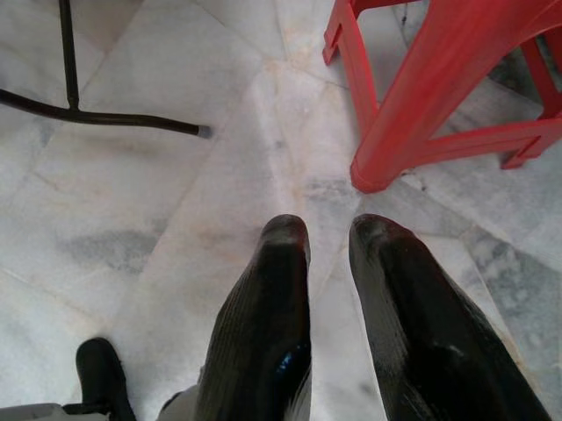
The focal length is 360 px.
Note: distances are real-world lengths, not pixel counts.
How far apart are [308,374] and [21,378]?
0.804 metres

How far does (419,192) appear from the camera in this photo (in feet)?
2.291

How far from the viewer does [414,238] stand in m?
0.079

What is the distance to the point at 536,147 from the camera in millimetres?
645

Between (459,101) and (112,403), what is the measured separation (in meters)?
0.682

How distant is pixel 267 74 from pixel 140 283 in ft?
1.636

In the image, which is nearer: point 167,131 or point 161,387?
point 161,387

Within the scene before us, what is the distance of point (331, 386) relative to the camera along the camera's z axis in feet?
2.053

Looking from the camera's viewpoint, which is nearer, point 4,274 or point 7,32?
point 4,274

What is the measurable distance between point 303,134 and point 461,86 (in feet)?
1.238

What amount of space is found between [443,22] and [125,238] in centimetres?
62.8

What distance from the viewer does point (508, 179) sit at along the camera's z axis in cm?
70.0

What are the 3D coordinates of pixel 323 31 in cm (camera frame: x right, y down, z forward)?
(8.9, -38.8, 78.4)

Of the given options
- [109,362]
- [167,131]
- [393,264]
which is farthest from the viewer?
[167,131]

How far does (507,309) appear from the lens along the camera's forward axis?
2.146 ft

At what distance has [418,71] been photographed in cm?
39.0

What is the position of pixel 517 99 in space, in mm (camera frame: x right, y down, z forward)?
(487, -224, 739)

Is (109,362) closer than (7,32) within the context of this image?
Yes

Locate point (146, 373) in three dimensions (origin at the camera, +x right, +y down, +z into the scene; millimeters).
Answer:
(-245, 297, 633)

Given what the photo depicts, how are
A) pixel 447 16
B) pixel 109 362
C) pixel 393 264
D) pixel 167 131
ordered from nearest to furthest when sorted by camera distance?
pixel 393 264 < pixel 447 16 < pixel 109 362 < pixel 167 131

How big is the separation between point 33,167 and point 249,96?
0.477 meters

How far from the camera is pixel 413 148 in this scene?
20.75 inches

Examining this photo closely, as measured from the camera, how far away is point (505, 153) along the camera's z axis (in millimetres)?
717
